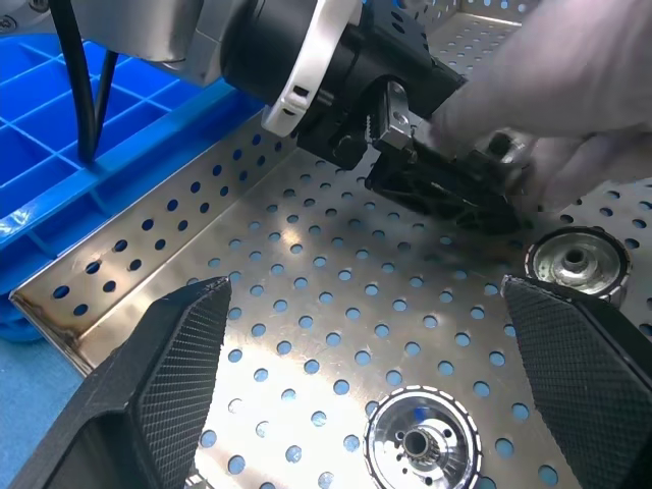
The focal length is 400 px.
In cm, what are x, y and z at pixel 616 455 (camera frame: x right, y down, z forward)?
(4.8, 3.4, 6.4)

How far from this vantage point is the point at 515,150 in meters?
0.17

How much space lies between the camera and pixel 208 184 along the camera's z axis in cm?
21.8

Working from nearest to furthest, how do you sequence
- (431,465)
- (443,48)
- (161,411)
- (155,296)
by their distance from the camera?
(161,411)
(431,465)
(155,296)
(443,48)

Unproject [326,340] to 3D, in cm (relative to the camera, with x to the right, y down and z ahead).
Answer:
(0.3, 4.4, 18.4)

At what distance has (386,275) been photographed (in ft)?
0.66

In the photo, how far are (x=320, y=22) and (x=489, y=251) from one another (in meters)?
0.14

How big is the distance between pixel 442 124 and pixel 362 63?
1.56 inches

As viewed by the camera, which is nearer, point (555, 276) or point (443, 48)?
point (555, 276)

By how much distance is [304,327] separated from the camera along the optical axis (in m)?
0.19

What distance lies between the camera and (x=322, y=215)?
229 mm

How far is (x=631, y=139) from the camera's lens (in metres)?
0.14

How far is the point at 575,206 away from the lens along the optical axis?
0.22m

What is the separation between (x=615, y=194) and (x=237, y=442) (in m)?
0.23

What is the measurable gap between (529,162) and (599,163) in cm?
2.7

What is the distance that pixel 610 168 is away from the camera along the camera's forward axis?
0.15 metres

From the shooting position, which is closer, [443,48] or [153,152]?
[153,152]

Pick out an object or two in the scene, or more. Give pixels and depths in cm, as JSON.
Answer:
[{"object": "roller", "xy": [420, 444], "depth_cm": 13.2}]
